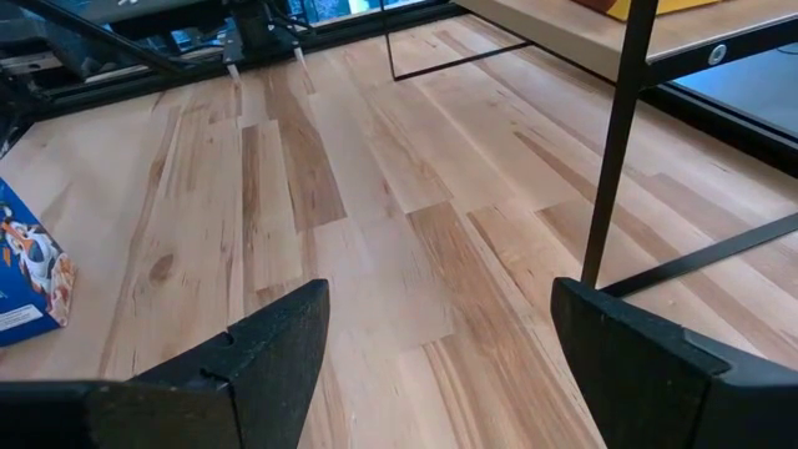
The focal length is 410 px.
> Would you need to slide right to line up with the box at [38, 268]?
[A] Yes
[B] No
B
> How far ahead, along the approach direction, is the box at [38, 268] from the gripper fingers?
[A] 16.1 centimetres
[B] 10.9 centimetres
A
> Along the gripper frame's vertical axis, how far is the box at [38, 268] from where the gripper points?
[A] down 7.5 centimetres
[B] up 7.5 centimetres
A
